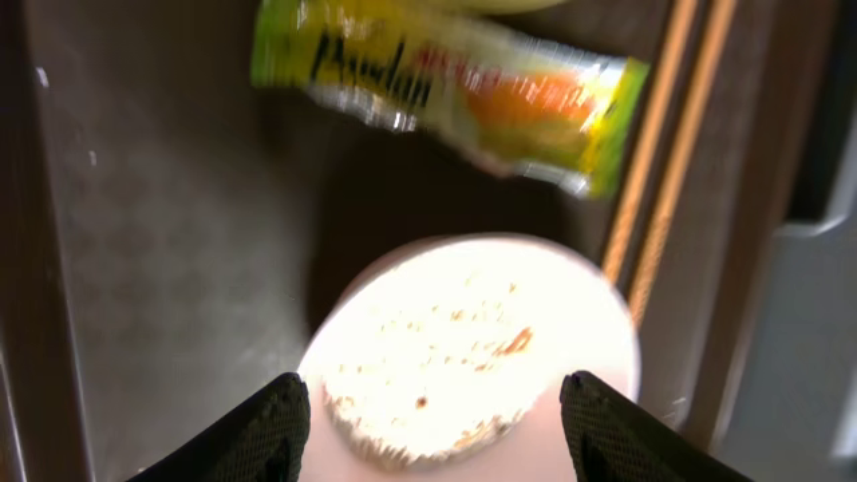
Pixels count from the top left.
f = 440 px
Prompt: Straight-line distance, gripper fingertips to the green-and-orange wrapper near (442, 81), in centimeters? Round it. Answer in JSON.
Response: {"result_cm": 11}

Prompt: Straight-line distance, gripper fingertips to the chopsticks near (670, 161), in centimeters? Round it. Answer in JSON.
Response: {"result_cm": 16}

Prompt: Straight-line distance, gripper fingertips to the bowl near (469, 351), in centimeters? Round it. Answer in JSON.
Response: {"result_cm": 8}

